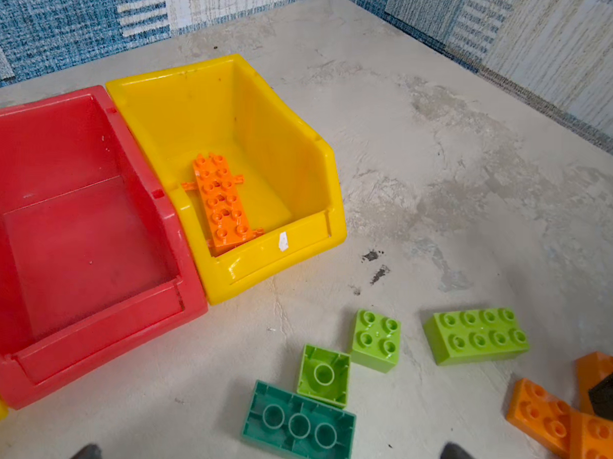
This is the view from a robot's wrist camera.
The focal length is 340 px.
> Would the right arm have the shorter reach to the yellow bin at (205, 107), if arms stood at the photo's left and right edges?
no
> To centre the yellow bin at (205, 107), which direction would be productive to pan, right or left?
left
